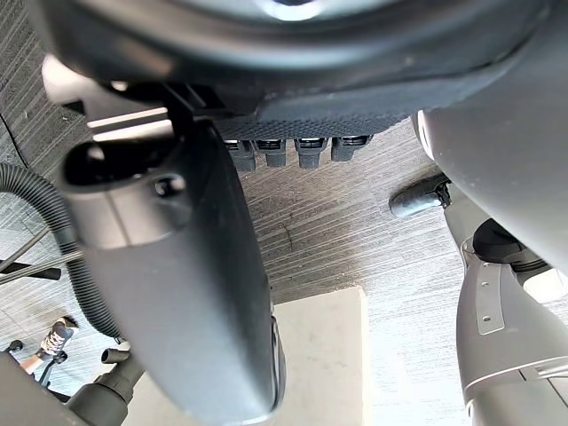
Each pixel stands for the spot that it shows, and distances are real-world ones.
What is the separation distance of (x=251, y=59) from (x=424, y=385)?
1.282 metres

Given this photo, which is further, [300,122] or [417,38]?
[300,122]

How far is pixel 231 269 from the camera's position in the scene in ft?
0.202

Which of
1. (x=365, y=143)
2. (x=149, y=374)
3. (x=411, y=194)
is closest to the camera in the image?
(x=149, y=374)

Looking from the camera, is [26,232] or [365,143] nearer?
[365,143]

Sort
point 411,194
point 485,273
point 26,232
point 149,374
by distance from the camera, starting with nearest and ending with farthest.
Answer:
point 149,374 → point 485,273 → point 411,194 → point 26,232

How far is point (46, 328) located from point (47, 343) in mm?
134

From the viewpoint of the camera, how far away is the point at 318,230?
31.42 inches

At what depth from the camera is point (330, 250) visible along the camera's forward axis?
82.3 cm

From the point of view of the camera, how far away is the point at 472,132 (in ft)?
0.311

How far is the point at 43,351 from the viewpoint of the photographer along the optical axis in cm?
120.9

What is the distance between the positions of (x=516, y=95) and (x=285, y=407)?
67.0 cm

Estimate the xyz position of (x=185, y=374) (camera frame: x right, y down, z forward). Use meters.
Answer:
(-0.026, 0.040, 0.067)

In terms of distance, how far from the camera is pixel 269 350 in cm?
8.2

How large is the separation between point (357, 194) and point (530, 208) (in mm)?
639

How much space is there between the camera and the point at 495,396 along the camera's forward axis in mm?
222

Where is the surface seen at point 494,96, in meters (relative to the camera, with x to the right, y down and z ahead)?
(0.060, -0.035, 0.077)

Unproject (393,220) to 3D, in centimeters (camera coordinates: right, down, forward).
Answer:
(28.7, 1.0, 73.5)

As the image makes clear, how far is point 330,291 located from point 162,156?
849 mm

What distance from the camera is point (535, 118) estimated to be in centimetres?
7.5

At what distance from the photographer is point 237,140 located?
93 mm

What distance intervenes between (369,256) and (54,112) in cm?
102.3

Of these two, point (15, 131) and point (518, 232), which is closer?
point (518, 232)
